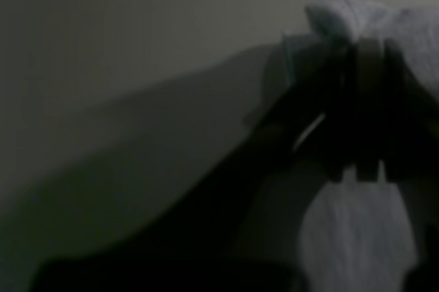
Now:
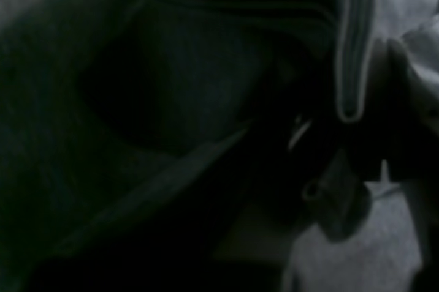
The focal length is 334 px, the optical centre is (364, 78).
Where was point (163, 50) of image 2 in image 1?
out of view
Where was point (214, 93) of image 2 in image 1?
out of view
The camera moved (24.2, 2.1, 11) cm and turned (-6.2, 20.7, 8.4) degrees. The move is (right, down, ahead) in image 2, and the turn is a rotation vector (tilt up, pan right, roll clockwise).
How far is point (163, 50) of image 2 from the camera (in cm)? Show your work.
Same point in image 1: out of view, so can't triangulate
Depth ≈ 12.4 cm
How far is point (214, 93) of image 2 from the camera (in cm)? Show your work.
Same point in image 1: out of view, so can't triangulate
Depth ≈ 13.2 cm
